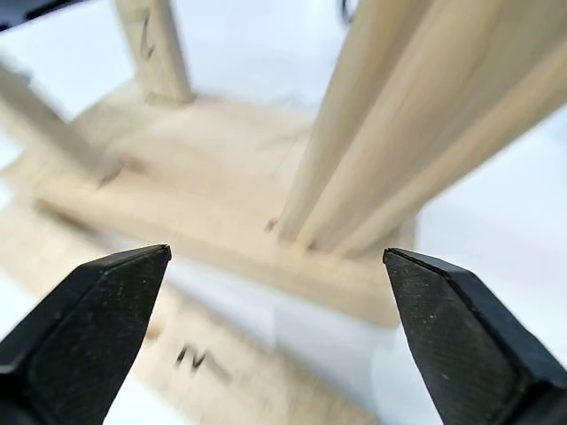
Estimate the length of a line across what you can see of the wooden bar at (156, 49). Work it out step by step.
True size ~ 3.4 cm
Edges: (133, 56), (179, 44)
Apparent size = sqrt((179 - 133)**2 + (56 - 44)**2) = 48 px
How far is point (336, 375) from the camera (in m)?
0.126
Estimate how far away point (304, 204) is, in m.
0.112
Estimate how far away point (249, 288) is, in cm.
15.2
